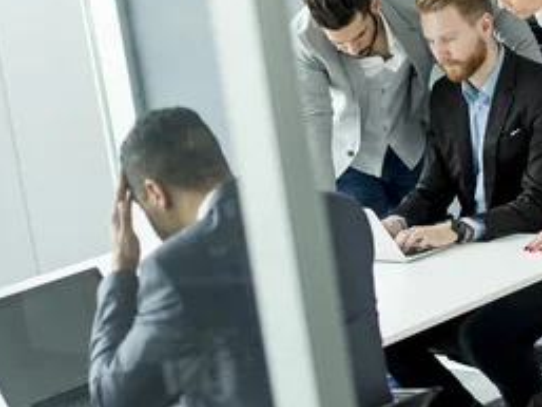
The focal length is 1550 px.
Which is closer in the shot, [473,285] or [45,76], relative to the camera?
[45,76]

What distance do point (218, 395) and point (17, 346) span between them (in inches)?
8.3

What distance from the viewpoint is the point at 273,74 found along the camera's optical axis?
1541mm

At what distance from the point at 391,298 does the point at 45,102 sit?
7.15 feet

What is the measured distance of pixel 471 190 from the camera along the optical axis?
176 inches

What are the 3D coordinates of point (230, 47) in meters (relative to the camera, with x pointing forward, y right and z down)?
(1.54, -0.04, -0.15)

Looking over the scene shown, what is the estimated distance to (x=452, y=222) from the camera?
4.14m

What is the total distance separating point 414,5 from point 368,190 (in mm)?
578

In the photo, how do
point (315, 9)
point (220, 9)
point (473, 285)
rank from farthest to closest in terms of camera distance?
point (315, 9), point (473, 285), point (220, 9)

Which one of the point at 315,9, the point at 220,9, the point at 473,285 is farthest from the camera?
the point at 315,9

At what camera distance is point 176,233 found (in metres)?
1.58

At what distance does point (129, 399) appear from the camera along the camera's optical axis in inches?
63.5

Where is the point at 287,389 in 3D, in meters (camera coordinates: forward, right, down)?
(1.56, 0.02, 0.19)

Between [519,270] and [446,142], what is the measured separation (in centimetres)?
86

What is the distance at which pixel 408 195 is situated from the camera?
4.63m

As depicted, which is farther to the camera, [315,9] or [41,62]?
[315,9]

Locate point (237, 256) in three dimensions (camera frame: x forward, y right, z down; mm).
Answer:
(1549, -34, 53)

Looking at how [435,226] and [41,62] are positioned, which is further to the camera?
[435,226]

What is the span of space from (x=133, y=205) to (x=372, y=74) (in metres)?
3.11

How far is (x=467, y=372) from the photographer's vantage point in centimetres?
547

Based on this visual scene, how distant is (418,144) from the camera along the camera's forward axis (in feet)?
15.4

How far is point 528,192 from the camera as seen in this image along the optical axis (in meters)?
4.18

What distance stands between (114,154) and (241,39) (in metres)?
0.17
